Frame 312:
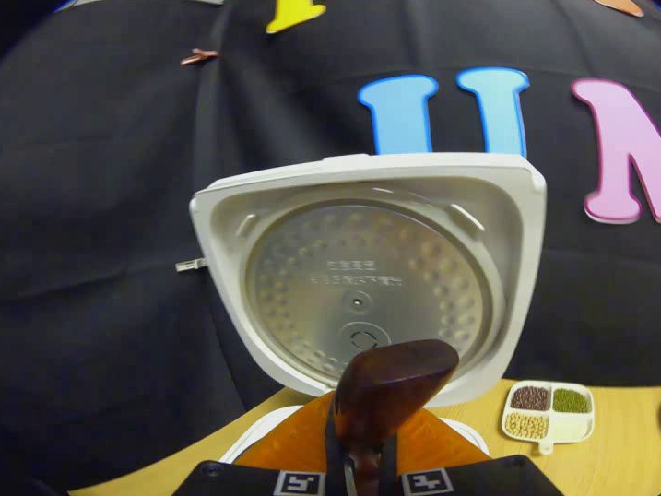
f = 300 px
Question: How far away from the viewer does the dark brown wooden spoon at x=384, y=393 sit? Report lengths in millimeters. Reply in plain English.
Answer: The depth of the dark brown wooden spoon at x=384, y=393 is 74 millimetres.

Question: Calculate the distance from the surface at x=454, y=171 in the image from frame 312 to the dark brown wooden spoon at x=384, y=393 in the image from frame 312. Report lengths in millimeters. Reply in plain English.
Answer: The vector from the surface at x=454, y=171 in the image from frame 312 to the dark brown wooden spoon at x=384, y=393 in the image from frame 312 has a length of 127 millimetres.

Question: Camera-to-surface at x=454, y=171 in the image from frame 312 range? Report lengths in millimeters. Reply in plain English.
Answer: The distance from the camera to the surface at x=454, y=171 in the image from frame 312 comes out to 142 millimetres.

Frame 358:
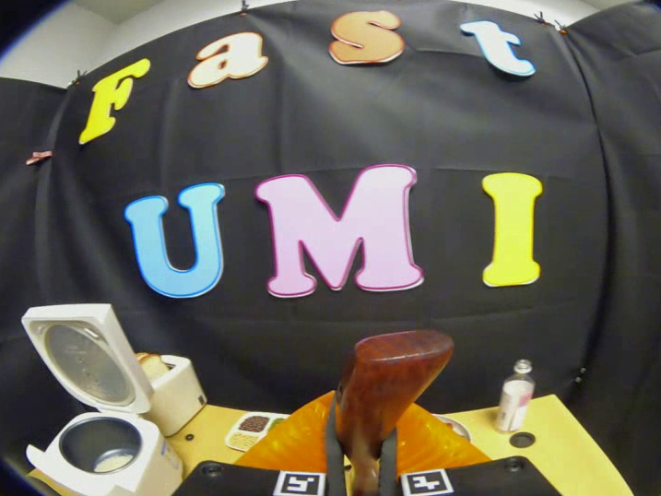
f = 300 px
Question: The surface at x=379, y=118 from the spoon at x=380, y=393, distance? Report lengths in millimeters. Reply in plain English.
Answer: The distance of the surface at x=379, y=118 from the spoon at x=380, y=393 is about 688 millimetres.

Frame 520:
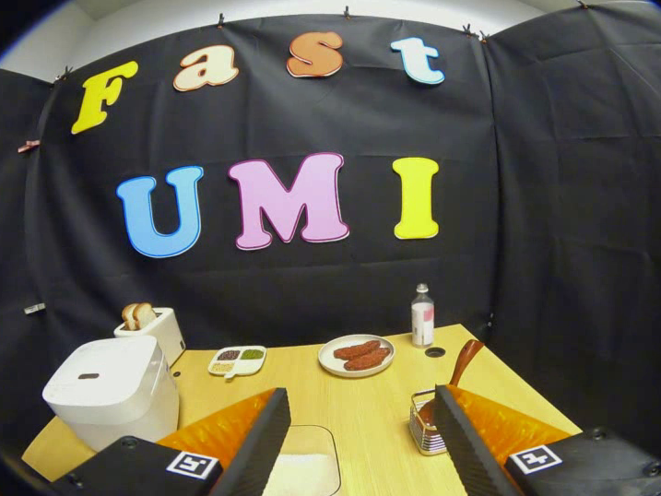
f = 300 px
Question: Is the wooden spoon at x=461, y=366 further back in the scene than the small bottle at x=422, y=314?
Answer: No.

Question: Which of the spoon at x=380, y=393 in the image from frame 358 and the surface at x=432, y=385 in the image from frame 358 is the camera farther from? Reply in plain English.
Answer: When the spoon at x=380, y=393 in the image from frame 358 and the surface at x=432, y=385 in the image from frame 358 are compared by camera distance, the farther is the surface at x=432, y=385 in the image from frame 358.

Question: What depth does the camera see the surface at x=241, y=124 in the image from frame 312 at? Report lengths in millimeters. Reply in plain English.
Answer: The estimated depth of the surface at x=241, y=124 in the image from frame 312 from the camera is 705 millimetres.

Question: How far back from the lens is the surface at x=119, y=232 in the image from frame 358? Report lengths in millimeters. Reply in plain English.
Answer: Along the camera's viewing axis, the surface at x=119, y=232 in the image from frame 358 is 693 millimetres out.

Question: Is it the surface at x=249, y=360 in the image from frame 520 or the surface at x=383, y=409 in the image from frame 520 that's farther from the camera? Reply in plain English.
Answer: Depth comparison of the surface at x=249, y=360 in the image from frame 520 and the surface at x=383, y=409 in the image from frame 520: the farther is the surface at x=249, y=360 in the image from frame 520.

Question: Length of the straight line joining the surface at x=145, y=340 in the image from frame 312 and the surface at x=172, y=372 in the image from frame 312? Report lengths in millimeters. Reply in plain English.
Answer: As the crow flies, the surface at x=145, y=340 in the image from frame 312 to the surface at x=172, y=372 in the image from frame 312 is 157 millimetres.

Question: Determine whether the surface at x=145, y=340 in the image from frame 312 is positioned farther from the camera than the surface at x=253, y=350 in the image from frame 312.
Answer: Yes.

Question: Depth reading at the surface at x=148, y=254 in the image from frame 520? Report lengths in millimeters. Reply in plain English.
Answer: From the lens, the surface at x=148, y=254 in the image from frame 520 is about 820 millimetres away.

